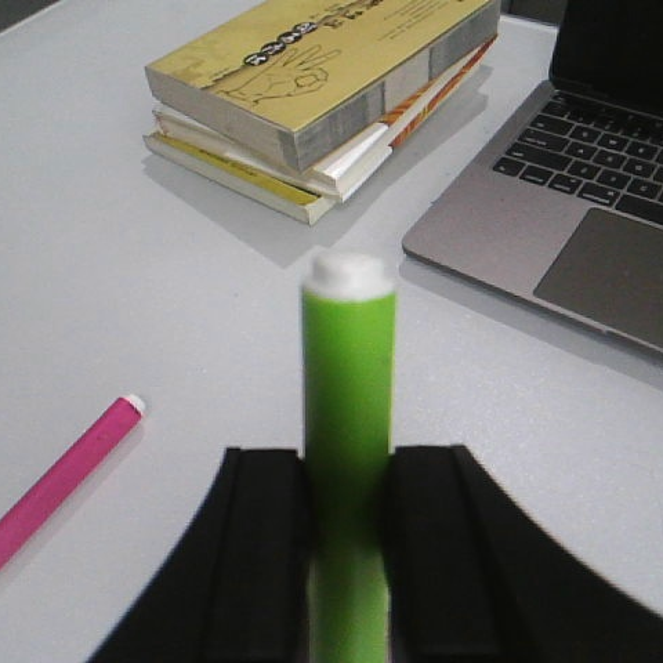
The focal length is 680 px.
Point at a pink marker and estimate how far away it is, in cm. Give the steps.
Pixel: (0, 544)
Opposite edges: (5, 513), (31, 536)
Span in pixels = √((31 - 5)² + (536 - 513)²) = 35 px
Real span ≈ 1.5 cm
Distance = focal length × real span / span in pixels = 680 × 1.5 / 35 = 29.1 cm
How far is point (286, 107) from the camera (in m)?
0.40
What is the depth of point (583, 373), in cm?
34.8
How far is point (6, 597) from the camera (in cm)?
29.5
